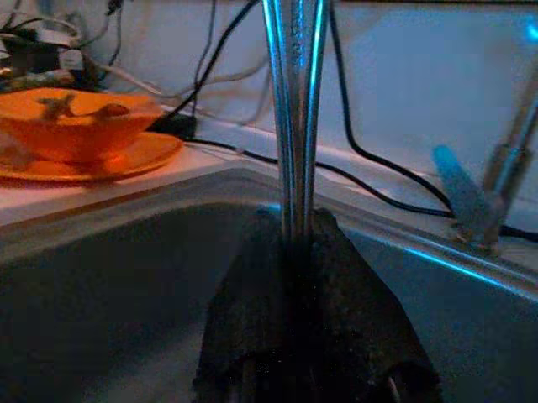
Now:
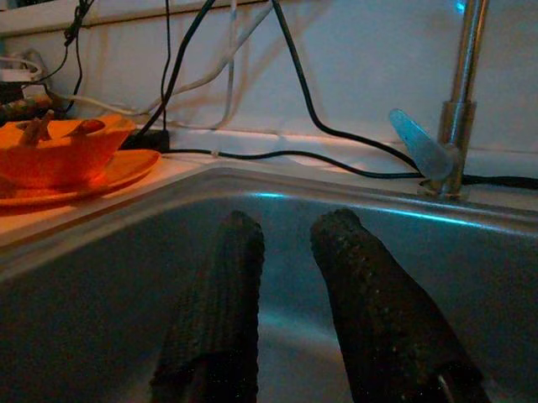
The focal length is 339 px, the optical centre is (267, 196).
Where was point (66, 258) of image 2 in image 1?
[69, 248]
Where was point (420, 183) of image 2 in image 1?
[451, 225]
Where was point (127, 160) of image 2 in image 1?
[148, 145]
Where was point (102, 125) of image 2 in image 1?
[126, 110]
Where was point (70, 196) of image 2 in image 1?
[84, 179]
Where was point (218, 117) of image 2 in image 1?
[248, 113]
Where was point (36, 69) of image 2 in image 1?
[76, 33]
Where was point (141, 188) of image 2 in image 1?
[158, 179]
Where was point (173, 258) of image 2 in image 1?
[178, 258]
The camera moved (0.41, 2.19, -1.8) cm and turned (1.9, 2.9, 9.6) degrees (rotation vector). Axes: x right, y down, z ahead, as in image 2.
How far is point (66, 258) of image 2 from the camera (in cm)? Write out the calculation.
In image 1: (69, 248)
Lens distortion: small
With the camera's turn undone = (69, 248) rotated by (-1.9, -2.9, -9.6) degrees = (57, 296)
Parallax in y = 296 − 258 = 38 px
Pixels from centre = 296 − 196 = 100 px
Depth = (focal length × move down − pixels from centre × move ahead) ÷ parallax = (339 × 2.19 − 100 × (-1.8)) ÷ 38 = (742.41 − (-180)) ÷ 38 = 922.41 ÷ 38 = 24.3 cm
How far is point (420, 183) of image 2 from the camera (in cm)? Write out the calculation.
In image 1: (451, 225)
Lens distortion: small
With the camera's turn undone = (451, 225) rotated by (-1.9, -2.9, -9.6) degrees = (433, 206)
Parallax in y = 206 − 183 = 23 px
Pixels from centre = 206 − 196 = 10 px
Depth = (focal length × move down − pixels from centre × move ahead) ÷ parallax = (339 × 2.19 − 10 × (-1.8)) ÷ 23 = (742.41 − (-18)) ÷ 23 = 760.41 ÷ 23 = 33.1 cm
